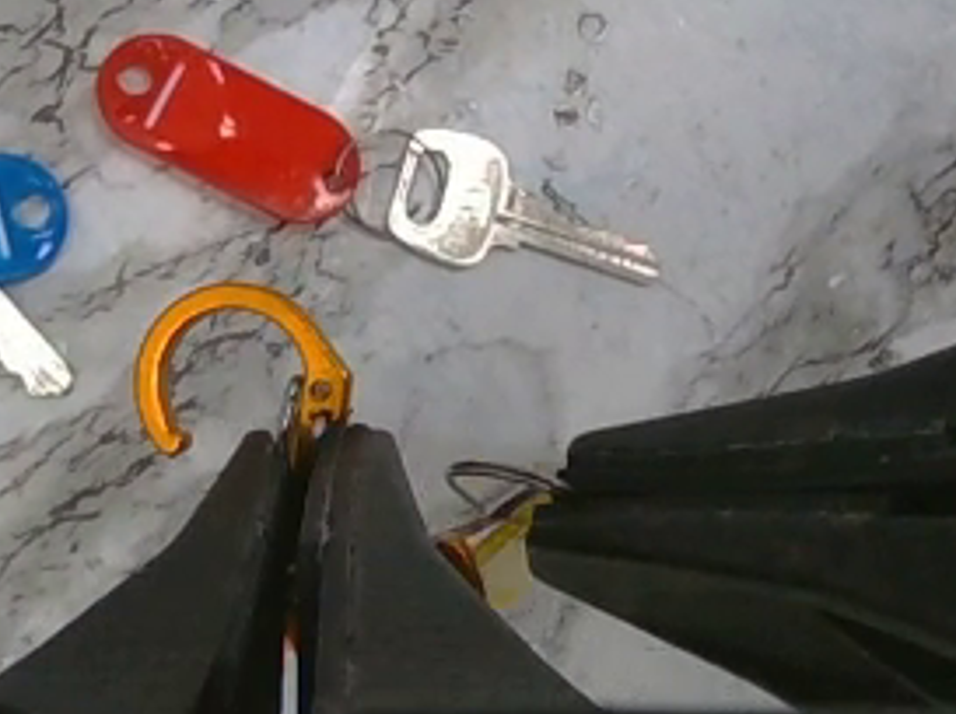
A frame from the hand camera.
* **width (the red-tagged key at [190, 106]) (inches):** 0.9
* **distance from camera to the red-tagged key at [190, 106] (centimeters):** 24.0
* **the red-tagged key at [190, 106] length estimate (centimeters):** 4.8
